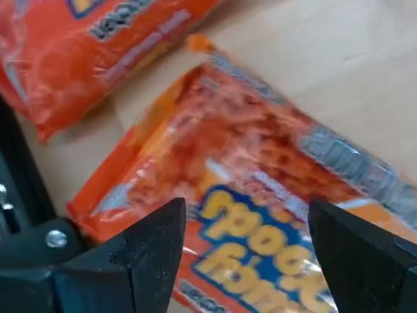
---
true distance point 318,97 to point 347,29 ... 0.036 m
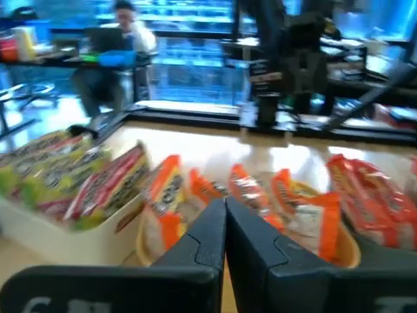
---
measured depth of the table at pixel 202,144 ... 0.644 m
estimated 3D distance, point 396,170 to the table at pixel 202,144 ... 0.400 m
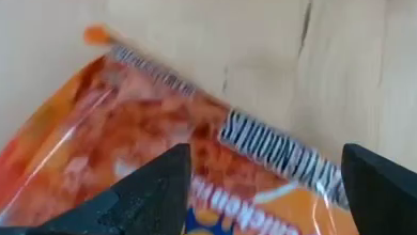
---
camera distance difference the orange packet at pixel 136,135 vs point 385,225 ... 0.053 m
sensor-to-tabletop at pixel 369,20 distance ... 0.174 m
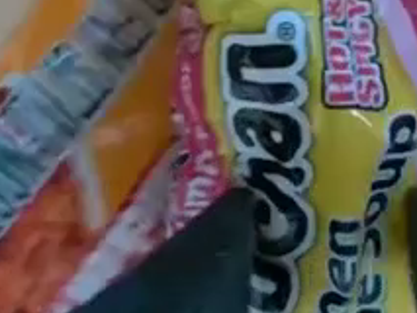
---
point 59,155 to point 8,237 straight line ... 0.018 m
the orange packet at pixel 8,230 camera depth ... 0.115 m
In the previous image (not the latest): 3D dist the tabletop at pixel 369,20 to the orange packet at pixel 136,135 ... 0.133 m
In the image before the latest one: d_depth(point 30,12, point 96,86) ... 0.026 m
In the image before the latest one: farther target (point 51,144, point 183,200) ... Point 51,144
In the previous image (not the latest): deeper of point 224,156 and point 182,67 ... Point 182,67
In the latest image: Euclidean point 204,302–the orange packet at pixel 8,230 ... 0.057 m
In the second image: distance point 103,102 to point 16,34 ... 0.784 m
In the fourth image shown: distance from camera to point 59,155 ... 0.111 m
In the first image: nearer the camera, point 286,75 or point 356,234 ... Point 356,234
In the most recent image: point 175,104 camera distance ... 0.103 m
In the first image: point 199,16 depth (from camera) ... 0.132 m
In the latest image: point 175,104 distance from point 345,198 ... 0.031 m
